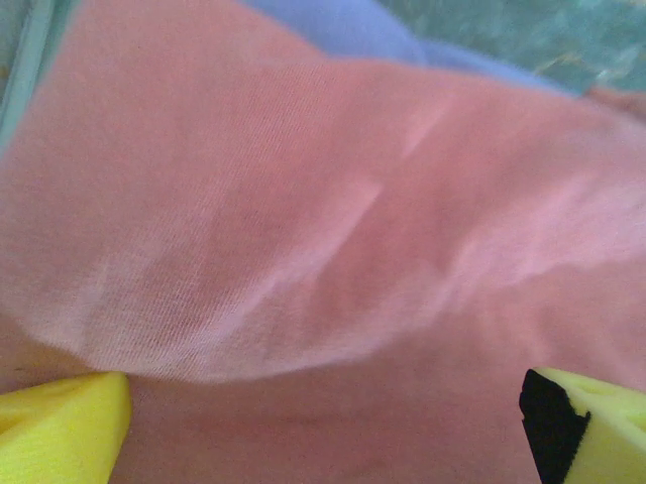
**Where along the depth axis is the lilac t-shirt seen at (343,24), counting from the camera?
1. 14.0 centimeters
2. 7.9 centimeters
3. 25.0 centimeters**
1. 14.0 centimeters

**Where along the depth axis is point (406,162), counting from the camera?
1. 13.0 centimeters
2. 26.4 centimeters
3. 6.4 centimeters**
1. 13.0 centimeters

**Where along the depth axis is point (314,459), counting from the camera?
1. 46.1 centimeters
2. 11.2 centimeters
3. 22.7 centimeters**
2. 11.2 centimeters

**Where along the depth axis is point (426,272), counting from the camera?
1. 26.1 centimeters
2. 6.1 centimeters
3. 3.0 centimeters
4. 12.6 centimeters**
4. 12.6 centimeters

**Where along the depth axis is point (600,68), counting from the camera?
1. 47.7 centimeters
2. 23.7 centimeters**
2. 23.7 centimeters

